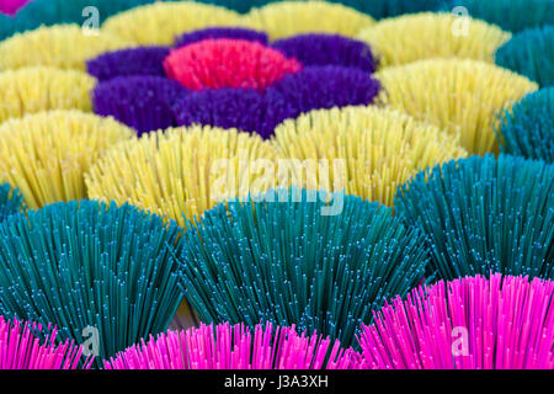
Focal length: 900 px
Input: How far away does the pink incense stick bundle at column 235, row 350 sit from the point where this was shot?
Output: The pink incense stick bundle at column 235, row 350 sits about 0.946 m away.
